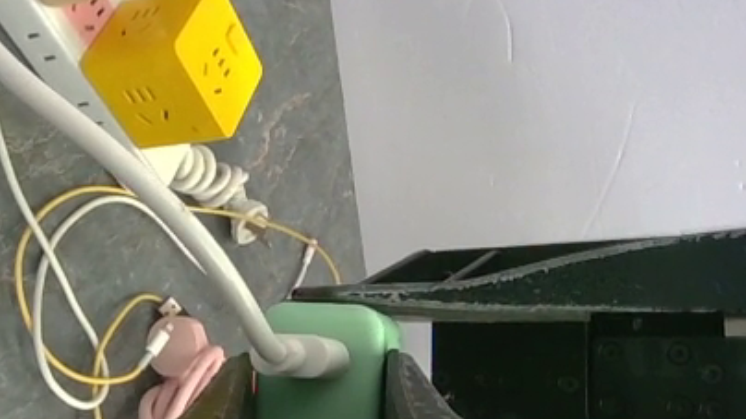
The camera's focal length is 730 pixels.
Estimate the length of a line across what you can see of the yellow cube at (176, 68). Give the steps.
True size ~ 8.0 cm
Edge pixels: (107, 103), (246, 34)
Size in the image = sqrt((246 - 107)**2 + (103 - 34)**2) = 155 px
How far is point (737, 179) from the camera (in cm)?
67.0
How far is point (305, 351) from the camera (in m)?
0.134
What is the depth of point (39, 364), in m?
0.354
